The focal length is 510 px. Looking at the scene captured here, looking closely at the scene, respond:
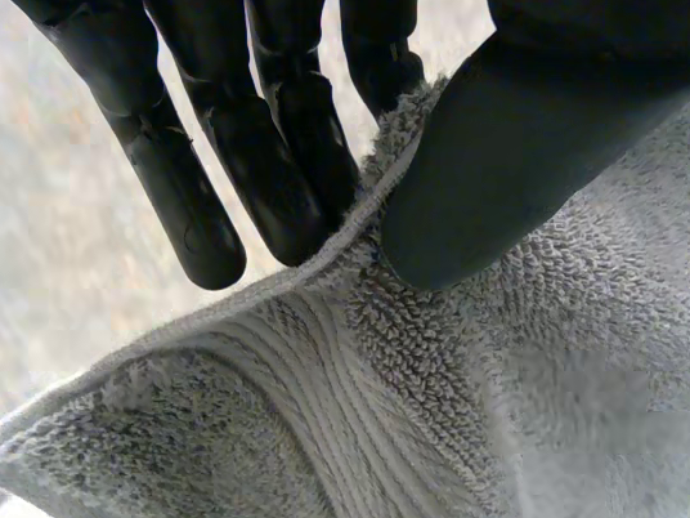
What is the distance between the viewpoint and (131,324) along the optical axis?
0.69 metres

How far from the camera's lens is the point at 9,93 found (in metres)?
0.61

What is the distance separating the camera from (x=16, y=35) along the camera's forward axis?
0.60 m

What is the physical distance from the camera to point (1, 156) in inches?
24.29

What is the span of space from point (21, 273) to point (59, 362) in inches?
4.94

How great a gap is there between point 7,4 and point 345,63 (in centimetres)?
41.5

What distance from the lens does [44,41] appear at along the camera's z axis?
614 millimetres

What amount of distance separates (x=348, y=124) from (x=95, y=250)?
1.278 feet

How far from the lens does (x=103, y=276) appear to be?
67.2cm

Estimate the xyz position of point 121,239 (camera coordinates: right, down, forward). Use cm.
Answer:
(-29.4, -2.6, 67.3)

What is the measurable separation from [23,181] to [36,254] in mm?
91

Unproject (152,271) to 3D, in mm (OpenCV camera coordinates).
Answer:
(-261, 17, 691)

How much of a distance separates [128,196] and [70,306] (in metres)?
0.16

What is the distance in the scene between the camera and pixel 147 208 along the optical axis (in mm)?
678

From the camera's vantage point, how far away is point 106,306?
2.226 ft

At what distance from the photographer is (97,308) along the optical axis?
67.5 cm

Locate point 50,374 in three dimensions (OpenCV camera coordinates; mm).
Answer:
(-388, 152, 669)

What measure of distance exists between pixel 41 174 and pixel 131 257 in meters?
0.14
